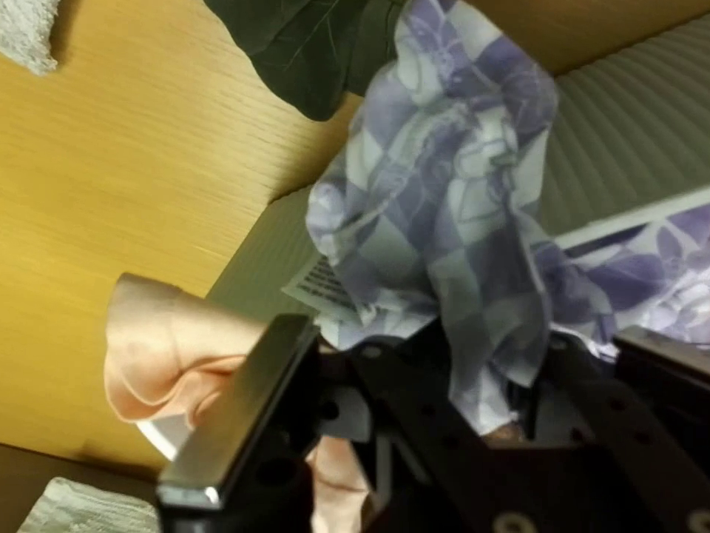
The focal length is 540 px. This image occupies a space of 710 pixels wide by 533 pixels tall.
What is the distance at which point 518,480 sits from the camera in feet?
0.24

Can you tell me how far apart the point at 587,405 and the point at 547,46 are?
0.757ft

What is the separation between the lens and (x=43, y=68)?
1.007ft

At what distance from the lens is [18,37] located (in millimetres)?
286

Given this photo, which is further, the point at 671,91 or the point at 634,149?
the point at 671,91

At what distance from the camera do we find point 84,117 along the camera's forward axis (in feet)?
1.09

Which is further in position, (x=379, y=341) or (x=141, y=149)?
(x=141, y=149)

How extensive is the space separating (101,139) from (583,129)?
27.7 centimetres

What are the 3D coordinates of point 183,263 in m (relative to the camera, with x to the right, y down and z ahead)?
(-0.118, -0.002, 0.384)

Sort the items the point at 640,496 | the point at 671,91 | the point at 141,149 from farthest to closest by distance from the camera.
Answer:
the point at 141,149
the point at 671,91
the point at 640,496

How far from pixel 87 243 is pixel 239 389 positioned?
0.33 meters

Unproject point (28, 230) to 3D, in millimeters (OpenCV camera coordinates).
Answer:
(-223, -25, 387)

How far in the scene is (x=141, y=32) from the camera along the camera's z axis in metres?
0.30

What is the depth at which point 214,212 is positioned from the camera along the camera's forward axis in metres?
0.36

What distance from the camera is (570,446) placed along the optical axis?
9.3cm

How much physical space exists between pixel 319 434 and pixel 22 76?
0.32 metres

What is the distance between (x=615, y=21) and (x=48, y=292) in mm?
412

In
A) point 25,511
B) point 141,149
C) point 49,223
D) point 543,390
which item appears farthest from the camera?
point 25,511

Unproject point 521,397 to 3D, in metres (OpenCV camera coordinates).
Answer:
(0.041, 0.032, 0.131)

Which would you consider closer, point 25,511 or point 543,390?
point 543,390

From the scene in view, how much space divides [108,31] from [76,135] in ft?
0.23

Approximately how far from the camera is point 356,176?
15.3cm

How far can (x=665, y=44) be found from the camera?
0.24 metres
